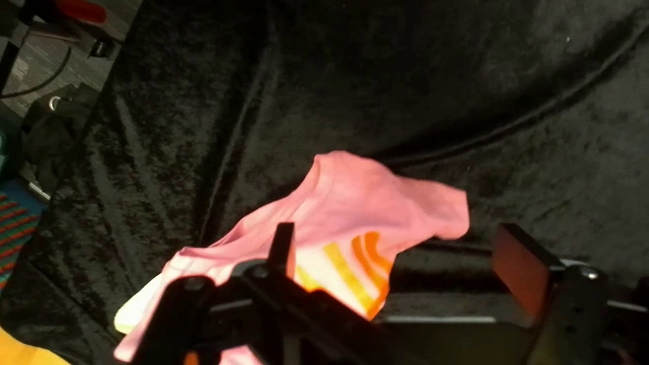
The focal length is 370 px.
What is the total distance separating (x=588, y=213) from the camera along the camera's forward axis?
352 mm

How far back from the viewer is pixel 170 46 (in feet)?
1.18

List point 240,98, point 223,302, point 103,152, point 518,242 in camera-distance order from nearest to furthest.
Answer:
1. point 223,302
2. point 518,242
3. point 240,98
4. point 103,152

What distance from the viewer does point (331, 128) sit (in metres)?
0.36

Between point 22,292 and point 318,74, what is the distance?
0.45 meters

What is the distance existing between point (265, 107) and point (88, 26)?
7.67 inches

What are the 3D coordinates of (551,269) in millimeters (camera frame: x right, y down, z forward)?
(75, 28, 124)

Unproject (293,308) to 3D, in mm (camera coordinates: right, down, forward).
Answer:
(-8, 30, 91)

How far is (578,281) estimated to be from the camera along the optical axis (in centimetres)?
11.1

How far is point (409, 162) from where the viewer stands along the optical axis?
1.183 feet

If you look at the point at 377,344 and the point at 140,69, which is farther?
the point at 140,69

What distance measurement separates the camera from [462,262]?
0.38 metres

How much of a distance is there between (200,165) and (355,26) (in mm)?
207

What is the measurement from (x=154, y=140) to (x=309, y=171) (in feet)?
0.54

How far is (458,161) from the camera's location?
35.5 centimetres

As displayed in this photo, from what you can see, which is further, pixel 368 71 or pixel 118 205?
pixel 118 205

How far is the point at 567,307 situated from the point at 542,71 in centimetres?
29.6

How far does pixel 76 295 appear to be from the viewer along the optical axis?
0.45 metres

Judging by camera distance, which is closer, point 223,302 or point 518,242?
point 223,302

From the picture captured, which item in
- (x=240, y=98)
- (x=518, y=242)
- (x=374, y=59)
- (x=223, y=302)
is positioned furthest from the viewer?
(x=240, y=98)

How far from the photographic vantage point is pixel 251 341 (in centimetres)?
11.5

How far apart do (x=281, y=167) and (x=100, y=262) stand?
251 mm

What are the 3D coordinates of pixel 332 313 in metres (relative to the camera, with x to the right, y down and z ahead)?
(0.001, 0.031, 0.089)
